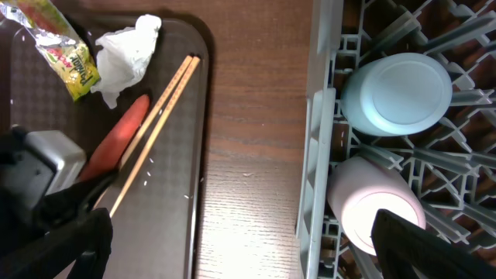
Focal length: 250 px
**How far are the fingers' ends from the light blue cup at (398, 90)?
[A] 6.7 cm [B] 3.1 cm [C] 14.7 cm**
[C]

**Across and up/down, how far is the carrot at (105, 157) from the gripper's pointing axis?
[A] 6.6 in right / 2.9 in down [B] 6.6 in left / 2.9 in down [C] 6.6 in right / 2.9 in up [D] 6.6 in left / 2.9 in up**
[B]

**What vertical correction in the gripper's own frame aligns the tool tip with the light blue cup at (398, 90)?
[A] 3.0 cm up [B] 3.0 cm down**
[A]

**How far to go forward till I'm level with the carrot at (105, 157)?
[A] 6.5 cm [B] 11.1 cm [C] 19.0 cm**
[C]

